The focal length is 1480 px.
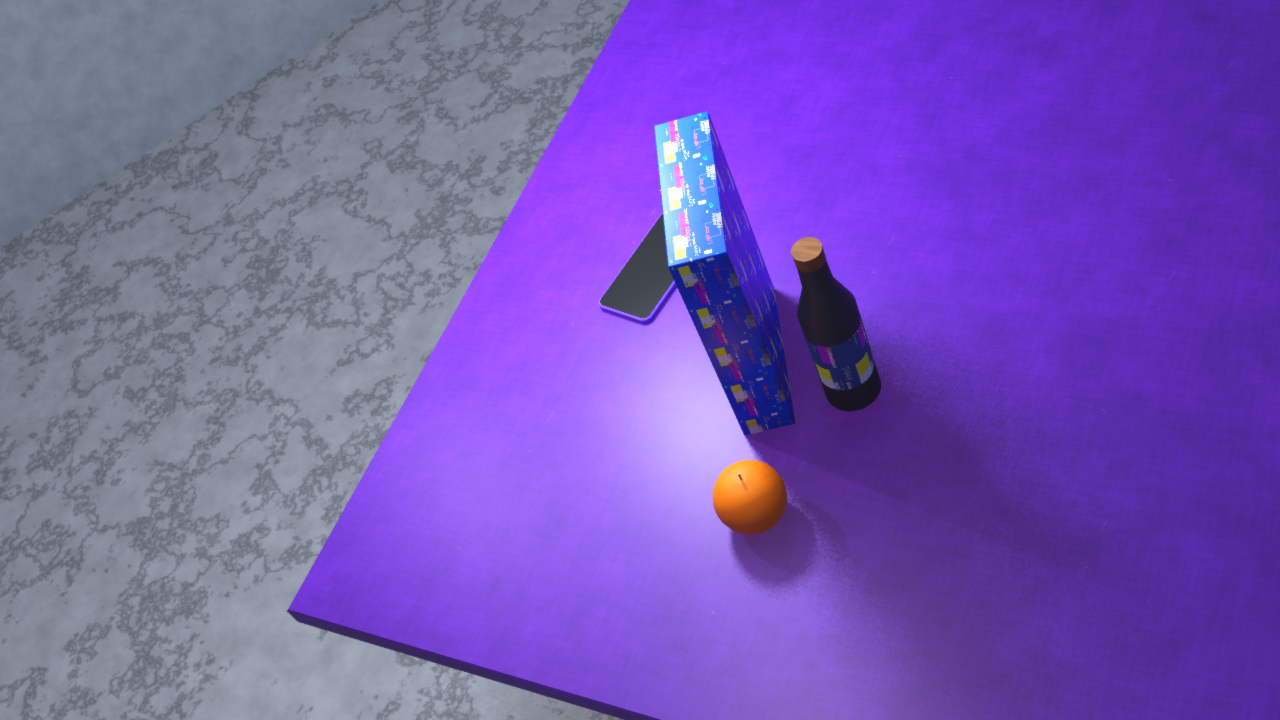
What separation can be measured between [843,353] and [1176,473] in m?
0.335

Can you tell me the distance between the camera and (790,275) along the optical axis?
5.552ft

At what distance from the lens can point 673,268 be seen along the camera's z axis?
1365 mm

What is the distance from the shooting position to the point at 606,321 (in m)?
1.737

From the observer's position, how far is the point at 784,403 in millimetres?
1538

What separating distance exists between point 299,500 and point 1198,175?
6.324 ft

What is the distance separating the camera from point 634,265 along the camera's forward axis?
5.790 feet

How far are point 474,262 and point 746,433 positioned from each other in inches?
67.82

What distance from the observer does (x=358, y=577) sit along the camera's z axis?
162.4 centimetres

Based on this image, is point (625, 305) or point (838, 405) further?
point (625, 305)

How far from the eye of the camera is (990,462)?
1469 millimetres

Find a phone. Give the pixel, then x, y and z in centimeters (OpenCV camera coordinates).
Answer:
(642,280), at (0.3, -9.4, 174.7)

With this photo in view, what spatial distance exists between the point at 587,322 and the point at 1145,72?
710 millimetres

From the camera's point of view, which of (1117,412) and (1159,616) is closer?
(1159,616)

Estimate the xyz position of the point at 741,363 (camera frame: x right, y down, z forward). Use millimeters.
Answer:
(102, 4, 1481)

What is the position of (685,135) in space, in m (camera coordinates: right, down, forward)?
(0.045, -0.222, 1.460)

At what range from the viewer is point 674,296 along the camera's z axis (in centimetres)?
172.7

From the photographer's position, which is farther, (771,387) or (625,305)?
(625,305)

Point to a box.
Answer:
(722,273)
